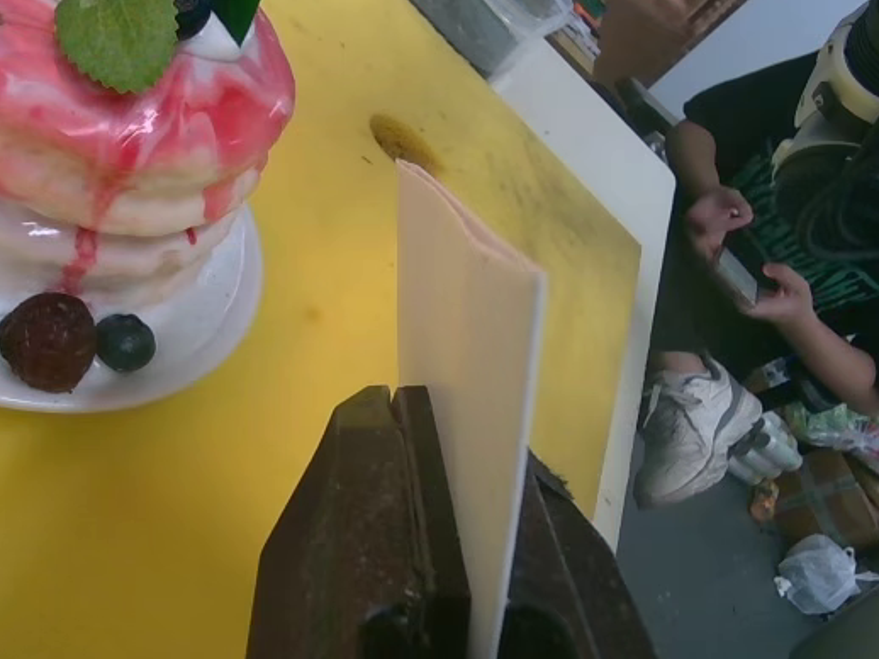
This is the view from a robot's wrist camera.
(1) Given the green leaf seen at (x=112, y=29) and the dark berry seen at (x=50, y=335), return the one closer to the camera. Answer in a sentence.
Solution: Measured from the camera, the closer of the green leaf seen at (x=112, y=29) and the dark berry seen at (x=50, y=335) is the green leaf.
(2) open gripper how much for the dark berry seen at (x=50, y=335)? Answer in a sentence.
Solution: From the image, the width of the dark berry seen at (x=50, y=335) is estimated at 0.7 inches.
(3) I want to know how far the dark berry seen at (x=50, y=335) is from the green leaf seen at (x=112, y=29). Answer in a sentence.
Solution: The straight-line distance between the dark berry seen at (x=50, y=335) and the green leaf seen at (x=112, y=29) is 2.2 inches.
